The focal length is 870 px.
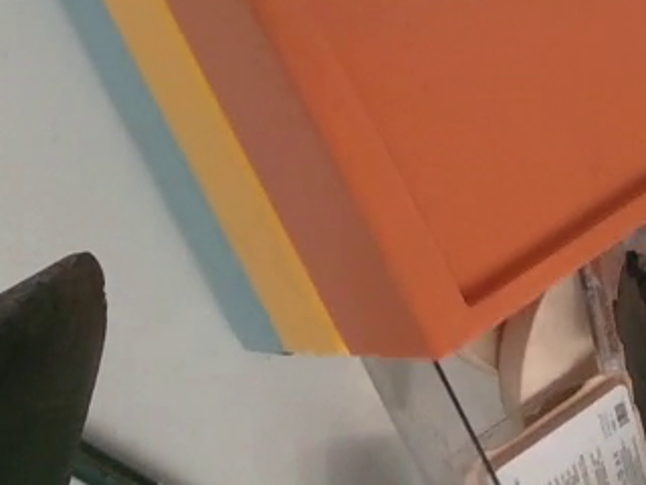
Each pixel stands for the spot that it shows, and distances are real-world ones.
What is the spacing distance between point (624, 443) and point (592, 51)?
135 millimetres

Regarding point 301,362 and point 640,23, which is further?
point 301,362

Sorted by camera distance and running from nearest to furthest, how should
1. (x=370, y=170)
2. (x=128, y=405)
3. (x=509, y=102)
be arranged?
(x=370, y=170) < (x=509, y=102) < (x=128, y=405)

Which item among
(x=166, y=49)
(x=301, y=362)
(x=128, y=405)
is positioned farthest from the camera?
(x=301, y=362)

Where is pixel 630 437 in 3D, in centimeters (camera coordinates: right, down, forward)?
(10.7, 6.7, 30.1)

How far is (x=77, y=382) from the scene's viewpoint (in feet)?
0.46

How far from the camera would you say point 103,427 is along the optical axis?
42.1cm

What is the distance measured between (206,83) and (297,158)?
0.06 m

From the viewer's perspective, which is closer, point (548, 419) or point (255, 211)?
point (548, 419)

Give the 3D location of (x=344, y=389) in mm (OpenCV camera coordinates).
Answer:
(12, 75, 461)

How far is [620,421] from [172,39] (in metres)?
0.20

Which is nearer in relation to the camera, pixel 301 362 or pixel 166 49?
pixel 166 49

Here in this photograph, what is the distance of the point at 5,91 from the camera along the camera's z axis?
420mm

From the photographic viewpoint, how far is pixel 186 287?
0.44 meters

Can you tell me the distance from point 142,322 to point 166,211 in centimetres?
5.6

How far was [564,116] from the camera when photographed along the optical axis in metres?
0.27

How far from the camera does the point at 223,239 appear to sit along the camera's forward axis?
0.45m

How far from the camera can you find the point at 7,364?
112 millimetres

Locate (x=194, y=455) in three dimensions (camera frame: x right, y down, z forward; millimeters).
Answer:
(-61, 102, 433)

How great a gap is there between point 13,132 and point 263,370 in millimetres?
169

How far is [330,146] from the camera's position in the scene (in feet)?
0.78

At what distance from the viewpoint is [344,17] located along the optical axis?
0.25m

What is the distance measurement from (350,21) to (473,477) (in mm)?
150
